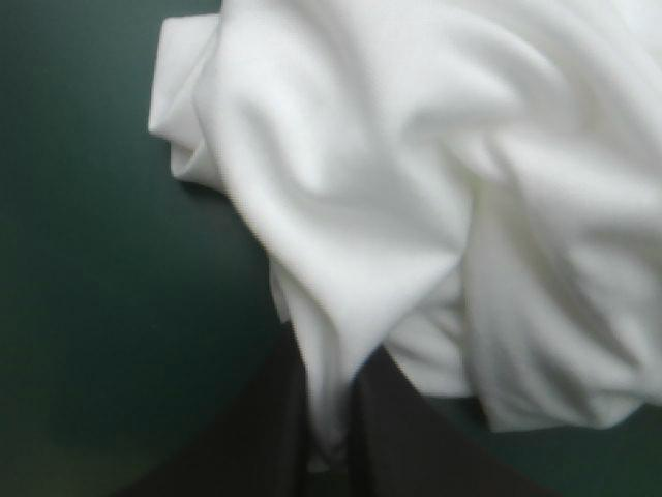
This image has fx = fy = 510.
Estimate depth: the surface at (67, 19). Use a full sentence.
The surface at (67, 19) appears at a camera distance of 0.135 m.
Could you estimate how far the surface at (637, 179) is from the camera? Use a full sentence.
Along the camera's viewing axis, the surface at (637, 179) is 0.086 m out.
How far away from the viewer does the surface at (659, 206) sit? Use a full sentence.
The estimated depth of the surface at (659, 206) from the camera is 0.085 m.
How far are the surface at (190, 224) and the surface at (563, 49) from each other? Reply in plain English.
Straight-line distance, the surface at (190, 224) to the surface at (563, 49): 0.091 m.
